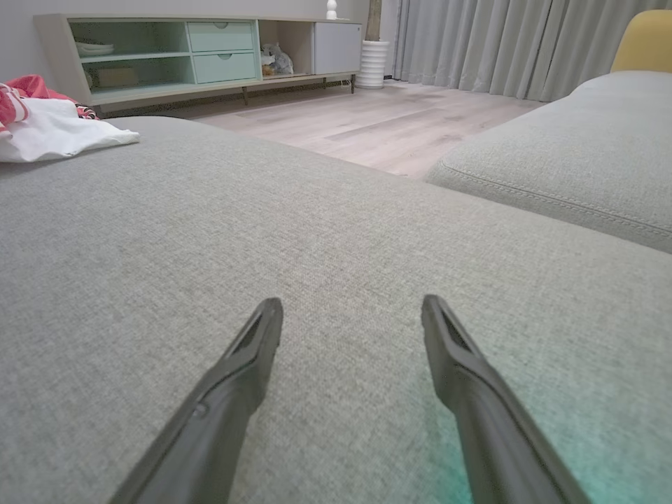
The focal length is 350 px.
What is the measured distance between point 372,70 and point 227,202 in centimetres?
325.1

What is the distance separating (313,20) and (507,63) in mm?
1747

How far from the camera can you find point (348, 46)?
2.652 meters

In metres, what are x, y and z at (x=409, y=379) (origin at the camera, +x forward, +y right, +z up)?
(0.100, 0.022, -0.038)

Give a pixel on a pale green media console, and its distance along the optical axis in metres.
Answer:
[178,53], 1.857 metres

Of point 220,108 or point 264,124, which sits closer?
point 264,124

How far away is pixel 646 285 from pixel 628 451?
101 mm

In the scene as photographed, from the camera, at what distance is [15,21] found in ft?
5.216

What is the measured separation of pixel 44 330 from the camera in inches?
4.68

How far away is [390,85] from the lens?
332.8cm

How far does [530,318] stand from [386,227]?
0.084 metres

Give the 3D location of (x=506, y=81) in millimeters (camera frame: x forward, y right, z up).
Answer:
(3066, 1494, 1493)

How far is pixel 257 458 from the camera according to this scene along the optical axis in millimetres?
81

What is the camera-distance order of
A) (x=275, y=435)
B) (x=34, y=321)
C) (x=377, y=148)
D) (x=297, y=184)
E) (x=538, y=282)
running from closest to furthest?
(x=275, y=435), (x=34, y=321), (x=538, y=282), (x=297, y=184), (x=377, y=148)

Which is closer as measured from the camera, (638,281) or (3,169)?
(638,281)

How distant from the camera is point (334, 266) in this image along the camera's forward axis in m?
0.150

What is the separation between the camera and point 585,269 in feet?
0.517

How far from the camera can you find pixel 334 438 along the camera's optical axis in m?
0.085
